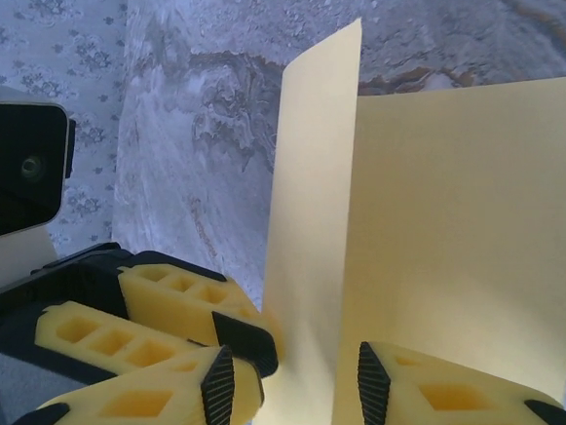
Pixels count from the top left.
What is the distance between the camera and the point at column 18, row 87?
The point at column 18, row 87 sits about 21.6 inches away.

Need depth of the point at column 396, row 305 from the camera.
Depth: 5.4 inches.

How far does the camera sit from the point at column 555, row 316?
3.8 inches, roughly.

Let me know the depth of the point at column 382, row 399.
The point at column 382, row 399 sits about 2.9 inches away.

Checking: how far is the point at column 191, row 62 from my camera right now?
12.6 inches or so.

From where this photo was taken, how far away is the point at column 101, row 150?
24.5 inches, roughly.

